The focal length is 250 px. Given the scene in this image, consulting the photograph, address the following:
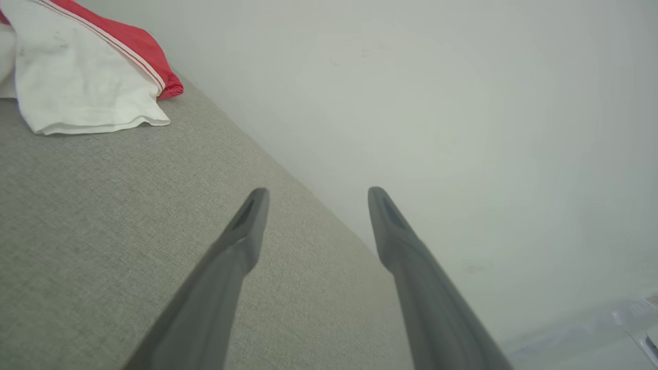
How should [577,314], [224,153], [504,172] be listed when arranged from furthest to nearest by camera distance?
[577,314], [504,172], [224,153]

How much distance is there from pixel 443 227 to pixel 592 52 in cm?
53.4

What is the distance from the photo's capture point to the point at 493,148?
62.3 cm

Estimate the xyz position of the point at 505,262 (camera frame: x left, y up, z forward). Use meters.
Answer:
(-0.569, -0.270, 0.779)

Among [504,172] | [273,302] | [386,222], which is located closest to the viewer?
[386,222]

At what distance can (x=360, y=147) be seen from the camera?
2.121 feet

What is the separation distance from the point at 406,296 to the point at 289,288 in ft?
0.798

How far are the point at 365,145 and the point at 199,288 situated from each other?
1.983 ft

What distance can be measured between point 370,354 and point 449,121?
521mm

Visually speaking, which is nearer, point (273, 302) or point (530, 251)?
point (273, 302)

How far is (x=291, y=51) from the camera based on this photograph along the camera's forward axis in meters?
0.561

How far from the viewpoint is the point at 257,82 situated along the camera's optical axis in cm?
59.5

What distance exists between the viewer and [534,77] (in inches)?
21.22

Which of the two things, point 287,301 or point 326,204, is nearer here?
point 287,301

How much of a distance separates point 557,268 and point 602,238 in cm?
15.8

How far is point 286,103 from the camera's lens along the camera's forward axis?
2.006 ft

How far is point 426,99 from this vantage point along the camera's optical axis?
1.915 ft

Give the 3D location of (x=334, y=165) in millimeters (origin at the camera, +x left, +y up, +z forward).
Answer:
(-21, 33, 674)

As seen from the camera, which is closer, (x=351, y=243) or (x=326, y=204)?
(x=351, y=243)

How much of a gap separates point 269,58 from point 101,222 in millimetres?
493

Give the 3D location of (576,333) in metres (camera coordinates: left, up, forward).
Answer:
(-0.980, -0.613, 0.910)

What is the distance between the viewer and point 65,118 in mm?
199

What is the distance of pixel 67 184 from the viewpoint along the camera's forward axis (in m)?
0.182
